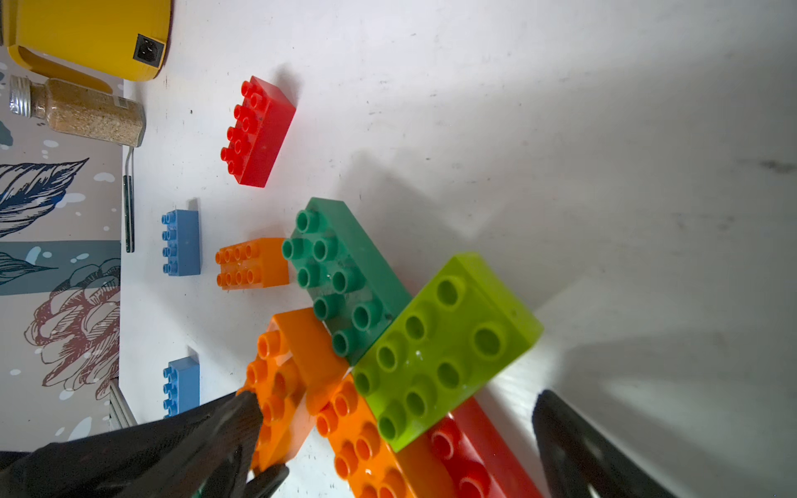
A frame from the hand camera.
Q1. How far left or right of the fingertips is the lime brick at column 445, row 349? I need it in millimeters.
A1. Right by 14 mm.

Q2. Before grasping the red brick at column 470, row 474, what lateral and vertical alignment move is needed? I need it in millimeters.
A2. Right by 25 mm and down by 22 mm.

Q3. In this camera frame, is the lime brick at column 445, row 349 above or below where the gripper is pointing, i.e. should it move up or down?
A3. Up.

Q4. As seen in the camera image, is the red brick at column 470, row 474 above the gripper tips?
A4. No.

